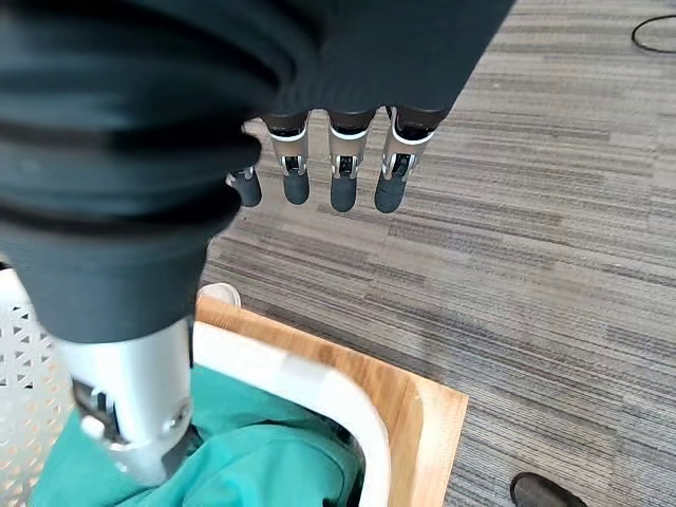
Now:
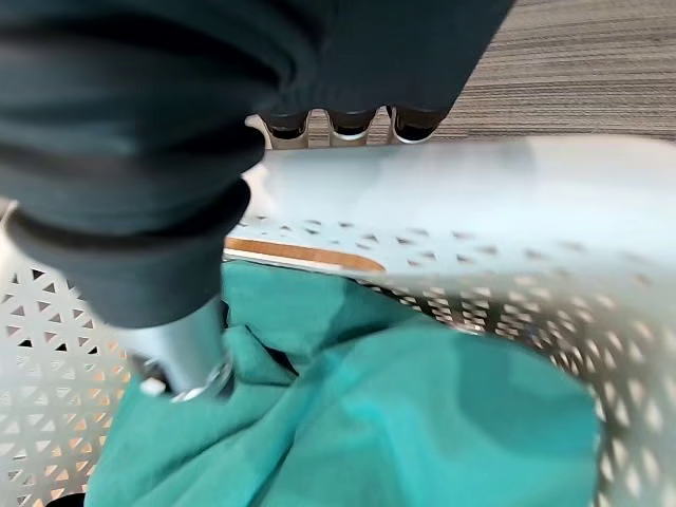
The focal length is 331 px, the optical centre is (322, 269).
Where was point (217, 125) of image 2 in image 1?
on the gripper
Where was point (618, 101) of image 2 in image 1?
[521, 179]
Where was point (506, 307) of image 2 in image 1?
hidden
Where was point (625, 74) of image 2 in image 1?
[528, 156]
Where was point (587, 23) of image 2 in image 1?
[503, 108]
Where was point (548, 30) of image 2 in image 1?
[472, 109]
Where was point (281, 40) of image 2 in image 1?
on the gripper
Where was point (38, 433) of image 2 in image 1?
out of view
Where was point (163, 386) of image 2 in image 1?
on the gripper
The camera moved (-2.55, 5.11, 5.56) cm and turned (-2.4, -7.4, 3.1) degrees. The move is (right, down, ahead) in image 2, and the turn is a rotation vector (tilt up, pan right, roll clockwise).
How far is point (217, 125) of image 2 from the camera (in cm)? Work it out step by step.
Match in image 1: it moves with the camera, so can't triangulate
Depth ≈ 4.9 cm
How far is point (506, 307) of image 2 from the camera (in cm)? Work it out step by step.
Match in image 1: hidden, so can't triangulate
Depth ≈ 13.1 cm
